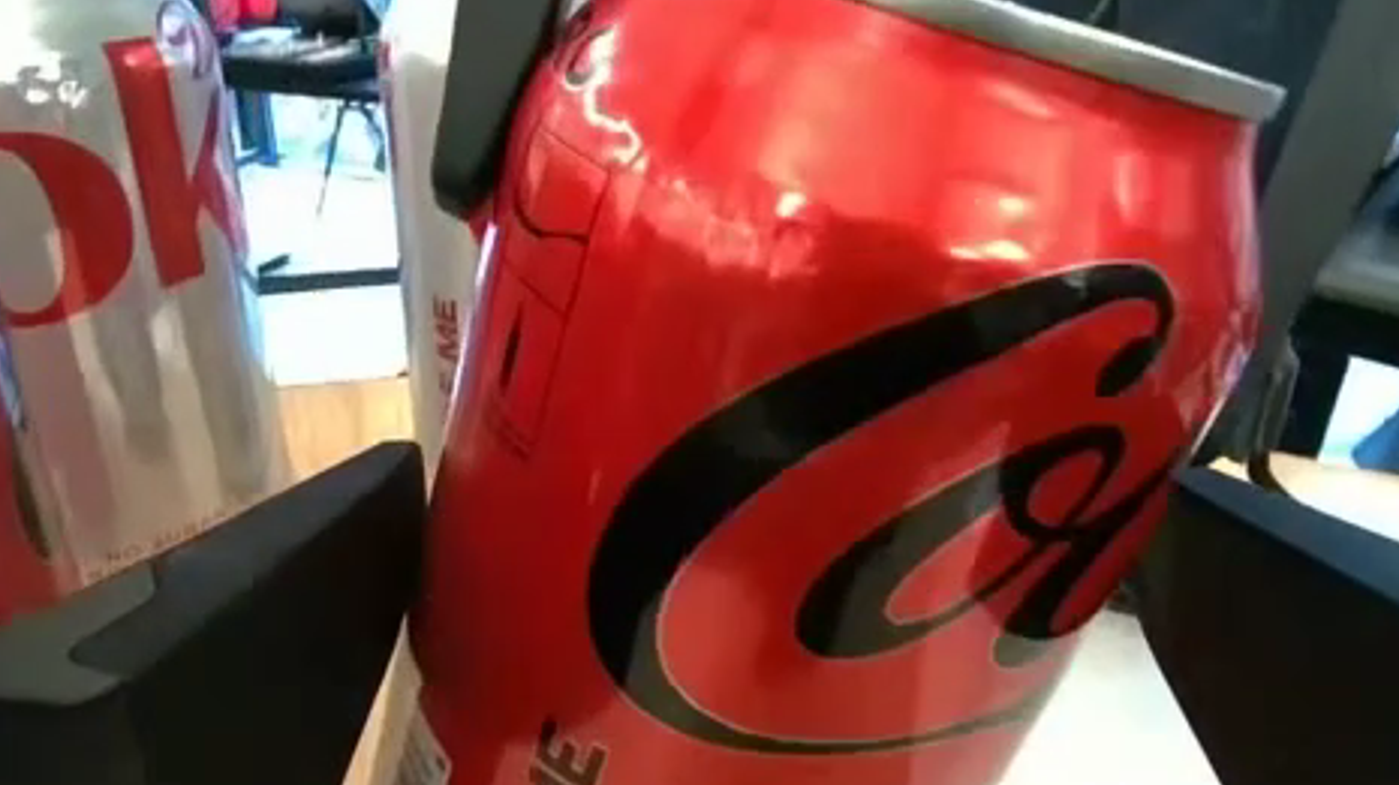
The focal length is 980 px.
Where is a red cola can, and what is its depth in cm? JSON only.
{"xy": [861, 332], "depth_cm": 6.2}
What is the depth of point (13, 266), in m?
0.148
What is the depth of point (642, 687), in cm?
7.5
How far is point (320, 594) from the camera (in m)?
0.085
